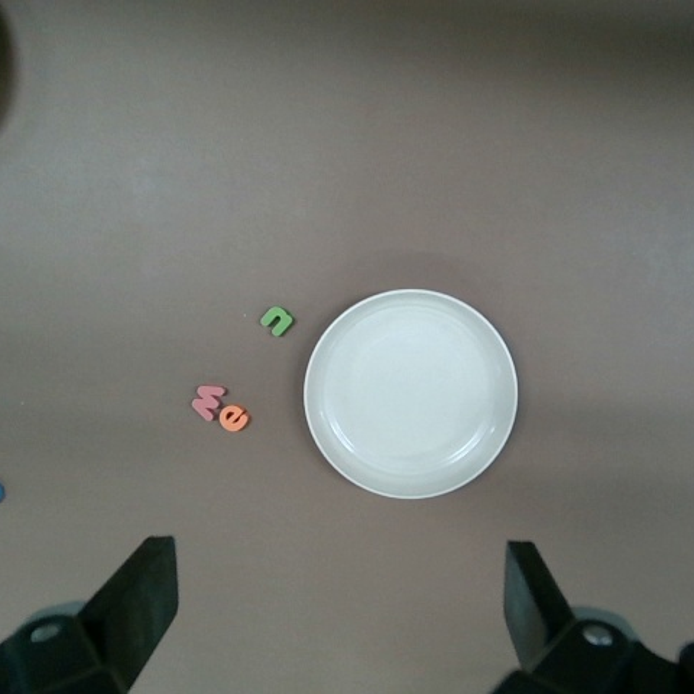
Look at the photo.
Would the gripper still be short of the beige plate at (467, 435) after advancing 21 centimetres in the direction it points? Yes.
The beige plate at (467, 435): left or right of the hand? right
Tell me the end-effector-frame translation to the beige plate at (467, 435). 9.7 centimetres to the right, then 6.8 centimetres down, then 37.2 centimetres forward.
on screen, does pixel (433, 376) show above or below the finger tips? Above.
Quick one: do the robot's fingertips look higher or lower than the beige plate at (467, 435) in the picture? Lower.
